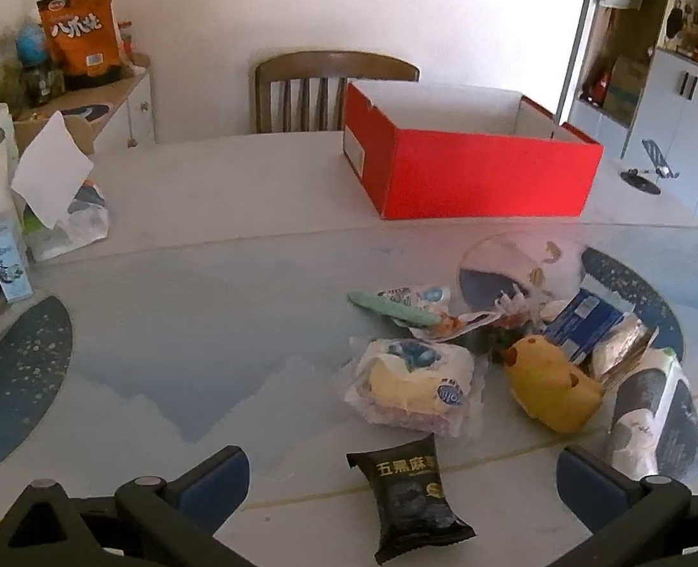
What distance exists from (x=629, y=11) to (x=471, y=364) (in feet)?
11.001

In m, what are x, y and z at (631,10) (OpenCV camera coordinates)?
(1.795, -1.915, 2.423)

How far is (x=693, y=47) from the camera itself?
204.2cm

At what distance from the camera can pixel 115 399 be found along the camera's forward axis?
31.1 cm

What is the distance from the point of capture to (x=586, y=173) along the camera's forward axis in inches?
21.35

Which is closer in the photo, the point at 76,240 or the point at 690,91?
the point at 76,240

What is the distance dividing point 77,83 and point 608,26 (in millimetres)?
3180

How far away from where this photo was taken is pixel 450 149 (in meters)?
0.484

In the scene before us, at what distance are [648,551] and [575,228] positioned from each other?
0.567 m

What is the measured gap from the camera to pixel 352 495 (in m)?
0.266

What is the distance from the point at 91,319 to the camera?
0.376 metres

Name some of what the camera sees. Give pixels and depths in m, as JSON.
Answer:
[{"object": "phone stand", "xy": [655, 166], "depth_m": 0.691}, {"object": "green-and-white wrapper", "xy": [402, 303], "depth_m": 0.383}, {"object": "white-and-grey wipes pack", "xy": [649, 415], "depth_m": 0.229}, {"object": "yellow plush toy", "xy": [549, 383], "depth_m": 0.289}, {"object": "blue carton", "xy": [585, 323], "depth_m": 0.337}, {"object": "black snack packet", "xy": [413, 502], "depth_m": 0.232}]

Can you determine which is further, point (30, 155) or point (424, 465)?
point (30, 155)

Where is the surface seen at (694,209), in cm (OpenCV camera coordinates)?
(184.1, -45.7, 208.6)

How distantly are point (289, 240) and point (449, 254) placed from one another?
163mm

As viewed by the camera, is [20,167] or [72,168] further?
[72,168]

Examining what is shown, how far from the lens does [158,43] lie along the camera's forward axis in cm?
111.5

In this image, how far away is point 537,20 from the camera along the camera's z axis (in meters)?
1.268
